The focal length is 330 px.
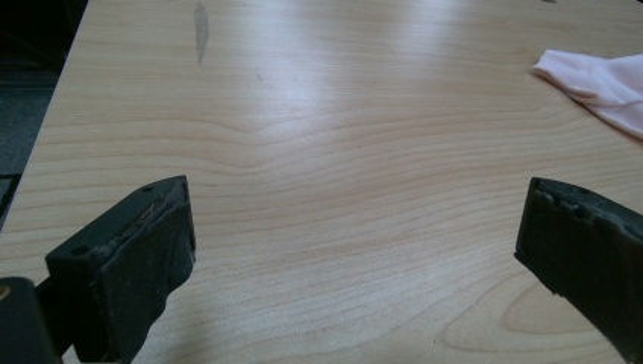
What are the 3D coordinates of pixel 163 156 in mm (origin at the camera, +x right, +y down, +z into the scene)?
(-72, -11, 149)

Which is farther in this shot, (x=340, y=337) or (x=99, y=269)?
(x=340, y=337)

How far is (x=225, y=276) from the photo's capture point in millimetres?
118

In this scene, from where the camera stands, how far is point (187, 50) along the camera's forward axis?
0.21 meters

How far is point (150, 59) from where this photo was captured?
0.639 ft

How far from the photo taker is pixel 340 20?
283mm

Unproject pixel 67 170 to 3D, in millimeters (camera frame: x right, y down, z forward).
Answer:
(-105, -5, 135)

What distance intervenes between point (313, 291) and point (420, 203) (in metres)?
0.07

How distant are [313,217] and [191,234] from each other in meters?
0.06

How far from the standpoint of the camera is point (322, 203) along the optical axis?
148 mm

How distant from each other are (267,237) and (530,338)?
108 millimetres

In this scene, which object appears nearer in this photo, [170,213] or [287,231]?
[170,213]

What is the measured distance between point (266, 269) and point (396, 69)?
185mm

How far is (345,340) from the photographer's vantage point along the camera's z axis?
0.366ft

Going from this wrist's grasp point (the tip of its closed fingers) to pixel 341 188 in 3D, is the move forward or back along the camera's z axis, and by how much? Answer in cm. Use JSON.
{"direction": "forward", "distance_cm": 4.3}

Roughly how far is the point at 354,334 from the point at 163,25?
22.9 cm

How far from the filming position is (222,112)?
176 mm

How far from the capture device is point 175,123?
0.539 ft

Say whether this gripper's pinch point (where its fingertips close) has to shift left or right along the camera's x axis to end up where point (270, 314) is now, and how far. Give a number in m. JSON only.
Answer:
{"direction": "left", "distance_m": 0.027}

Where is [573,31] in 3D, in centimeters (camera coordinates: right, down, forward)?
(30.4, -18.2, 39.3)

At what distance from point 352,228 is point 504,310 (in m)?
0.07

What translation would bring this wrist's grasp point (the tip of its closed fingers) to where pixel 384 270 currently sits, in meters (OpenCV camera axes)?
(0.016, 0.028, 0.018)

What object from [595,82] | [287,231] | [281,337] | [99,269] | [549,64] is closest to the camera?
[99,269]

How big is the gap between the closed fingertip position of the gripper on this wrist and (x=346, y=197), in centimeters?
4.0

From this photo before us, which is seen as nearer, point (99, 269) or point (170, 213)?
point (99, 269)

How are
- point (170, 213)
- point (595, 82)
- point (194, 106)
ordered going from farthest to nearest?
1. point (595, 82)
2. point (194, 106)
3. point (170, 213)

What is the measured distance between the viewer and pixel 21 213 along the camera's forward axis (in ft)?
0.39
